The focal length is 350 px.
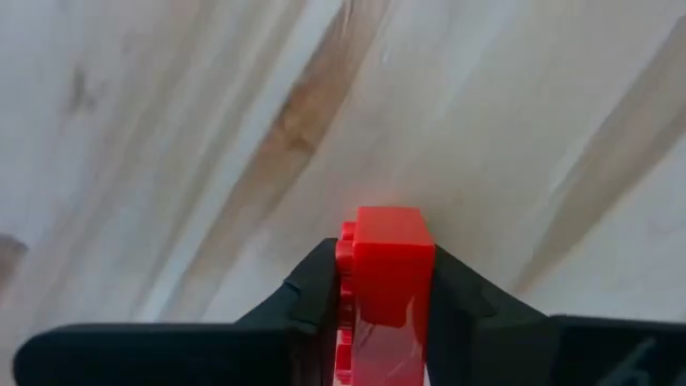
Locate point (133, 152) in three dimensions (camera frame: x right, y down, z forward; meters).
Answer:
(-0.064, -0.012, 0.105)

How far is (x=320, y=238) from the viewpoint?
11.8 cm

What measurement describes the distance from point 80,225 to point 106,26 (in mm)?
60

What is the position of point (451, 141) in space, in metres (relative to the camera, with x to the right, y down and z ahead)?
(0.036, -0.017, 0.115)

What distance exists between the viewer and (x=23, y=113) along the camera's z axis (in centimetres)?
10.0

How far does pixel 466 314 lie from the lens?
0.065 m

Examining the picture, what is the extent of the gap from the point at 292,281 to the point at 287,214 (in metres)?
0.042

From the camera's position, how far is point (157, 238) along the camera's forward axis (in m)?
0.112

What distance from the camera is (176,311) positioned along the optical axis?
118mm

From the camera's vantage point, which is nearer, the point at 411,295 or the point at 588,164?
the point at 411,295

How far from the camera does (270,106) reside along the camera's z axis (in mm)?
107

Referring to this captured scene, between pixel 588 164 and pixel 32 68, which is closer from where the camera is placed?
pixel 32 68

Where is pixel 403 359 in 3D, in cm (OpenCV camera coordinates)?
(1.5, 4.2, 8.6)

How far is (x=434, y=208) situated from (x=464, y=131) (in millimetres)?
28

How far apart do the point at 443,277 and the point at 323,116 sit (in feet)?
0.196

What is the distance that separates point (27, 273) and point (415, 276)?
0.121 m

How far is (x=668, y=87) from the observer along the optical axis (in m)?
0.119

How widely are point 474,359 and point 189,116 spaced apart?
98mm

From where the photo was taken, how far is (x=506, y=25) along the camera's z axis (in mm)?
109

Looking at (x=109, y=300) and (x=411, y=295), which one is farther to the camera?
(x=109, y=300)

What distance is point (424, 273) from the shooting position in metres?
0.083
